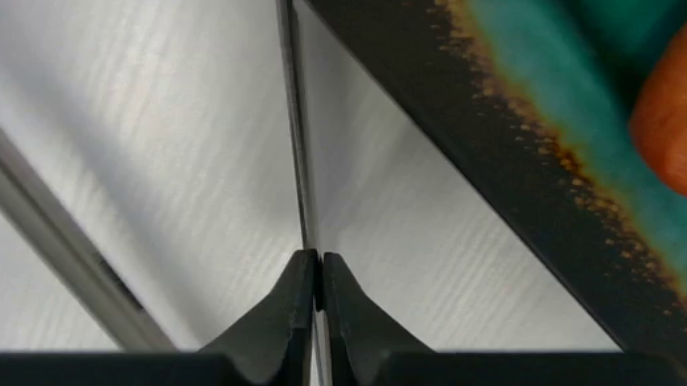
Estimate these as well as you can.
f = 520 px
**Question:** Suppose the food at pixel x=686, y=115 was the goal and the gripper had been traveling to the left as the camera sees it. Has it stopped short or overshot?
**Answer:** overshot

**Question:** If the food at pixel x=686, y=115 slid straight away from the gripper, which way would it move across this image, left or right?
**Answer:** right

